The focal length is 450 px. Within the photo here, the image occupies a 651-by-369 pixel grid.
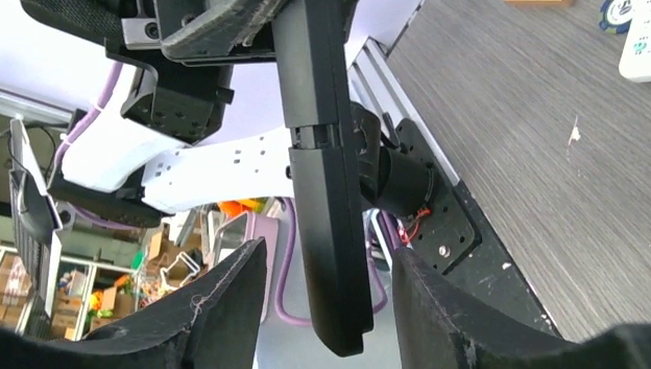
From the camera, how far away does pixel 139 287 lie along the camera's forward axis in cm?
371.1

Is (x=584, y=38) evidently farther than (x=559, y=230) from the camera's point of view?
Yes

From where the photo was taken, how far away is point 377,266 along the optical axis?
50.6cm

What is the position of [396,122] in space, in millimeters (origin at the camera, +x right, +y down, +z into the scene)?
(89, -76, 563)

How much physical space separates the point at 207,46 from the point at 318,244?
74 mm

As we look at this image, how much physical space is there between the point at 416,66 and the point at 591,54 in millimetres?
235

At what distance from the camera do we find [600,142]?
1.061 ft

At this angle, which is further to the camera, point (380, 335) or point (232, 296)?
point (380, 335)

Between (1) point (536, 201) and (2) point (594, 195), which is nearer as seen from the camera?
(2) point (594, 195)

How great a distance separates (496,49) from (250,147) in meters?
0.26

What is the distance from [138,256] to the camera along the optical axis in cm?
401.1

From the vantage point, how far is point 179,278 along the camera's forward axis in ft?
11.58

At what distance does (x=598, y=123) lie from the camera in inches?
12.93

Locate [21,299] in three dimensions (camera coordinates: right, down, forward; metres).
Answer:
(-2.262, 0.856, 3.349)

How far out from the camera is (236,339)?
103 mm

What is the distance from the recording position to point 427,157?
1.576 feet

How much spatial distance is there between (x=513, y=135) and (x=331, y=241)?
334 mm

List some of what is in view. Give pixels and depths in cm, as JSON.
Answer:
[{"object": "blue chip", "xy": [622, 12], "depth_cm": 33.3}]
